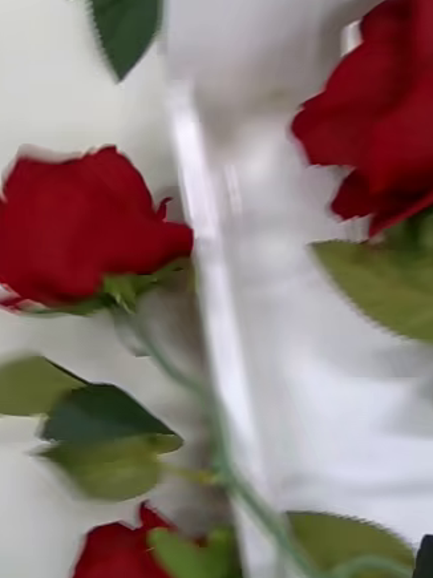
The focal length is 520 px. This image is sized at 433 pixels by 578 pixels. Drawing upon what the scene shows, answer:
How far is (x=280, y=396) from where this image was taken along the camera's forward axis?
24.4 centimetres

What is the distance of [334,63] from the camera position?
0.234m

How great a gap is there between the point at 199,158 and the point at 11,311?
138mm

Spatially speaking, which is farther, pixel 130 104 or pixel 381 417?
pixel 130 104

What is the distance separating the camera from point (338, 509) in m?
0.233

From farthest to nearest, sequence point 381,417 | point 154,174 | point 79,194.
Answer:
1. point 154,174
2. point 381,417
3. point 79,194

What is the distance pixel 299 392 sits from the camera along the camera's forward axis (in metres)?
0.238

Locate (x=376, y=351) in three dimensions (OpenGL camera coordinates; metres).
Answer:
(0.070, -0.028, -0.236)

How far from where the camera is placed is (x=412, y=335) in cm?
21.1

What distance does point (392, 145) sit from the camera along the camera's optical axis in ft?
0.585

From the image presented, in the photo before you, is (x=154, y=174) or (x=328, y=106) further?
(x=154, y=174)

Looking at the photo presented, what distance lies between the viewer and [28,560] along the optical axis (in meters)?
0.268

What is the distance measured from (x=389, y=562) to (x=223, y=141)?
0.645 feet

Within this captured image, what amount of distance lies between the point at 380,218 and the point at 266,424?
0.103 meters

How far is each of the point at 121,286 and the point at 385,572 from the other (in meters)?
0.153

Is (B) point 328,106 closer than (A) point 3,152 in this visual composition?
Yes

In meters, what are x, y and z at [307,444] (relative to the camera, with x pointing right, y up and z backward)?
(0.040, -0.069, -0.234)

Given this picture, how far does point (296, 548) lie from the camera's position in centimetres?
21.1

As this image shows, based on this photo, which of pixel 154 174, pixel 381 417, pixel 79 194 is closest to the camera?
pixel 79 194

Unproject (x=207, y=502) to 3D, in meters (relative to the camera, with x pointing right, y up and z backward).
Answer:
(-0.004, -0.103, -0.251)

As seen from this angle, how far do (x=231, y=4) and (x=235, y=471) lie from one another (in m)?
0.178

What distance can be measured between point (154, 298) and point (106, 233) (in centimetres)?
7.3

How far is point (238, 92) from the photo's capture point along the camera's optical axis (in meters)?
0.241
